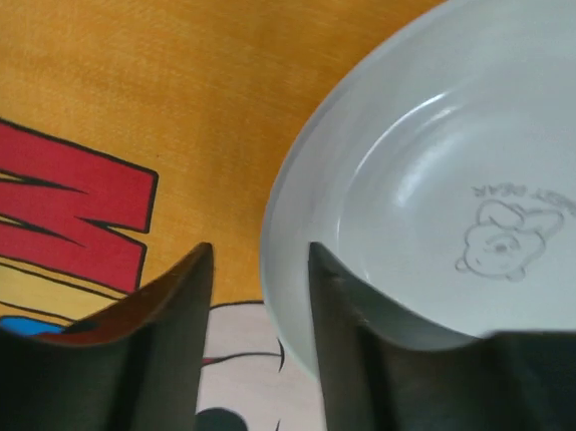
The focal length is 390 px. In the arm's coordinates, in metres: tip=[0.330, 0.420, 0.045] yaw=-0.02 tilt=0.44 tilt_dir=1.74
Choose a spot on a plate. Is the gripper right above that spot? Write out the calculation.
Plate: pixel (438, 170)
Going straight down, the gripper lands at: (262, 232)
Gap right in the image ≈ 0.065 m
Gap up in the image ≈ 0.027 m
Image right, in the arm's axes = (cos(yaw), sin(yaw)) = (cos(-0.02), sin(-0.02)) = (1.000, -0.020)
Image up, in the arm's axes = (-sin(yaw), cos(yaw)) = (0.020, 1.000)
Move = gap right * image right + gap up * image up = 0.065 * (1.000, -0.020) + 0.027 * (0.020, 1.000) = (0.066, 0.026) m
Goal = tip + move = (0.330, 0.420) + (0.066, 0.026) = (0.396, 0.446) m
Length of the move = sqrt(0.066^2 + 0.026^2) = 0.071 m
Lined up (within 0.02 m)? 0.071 >= 0.02, so no
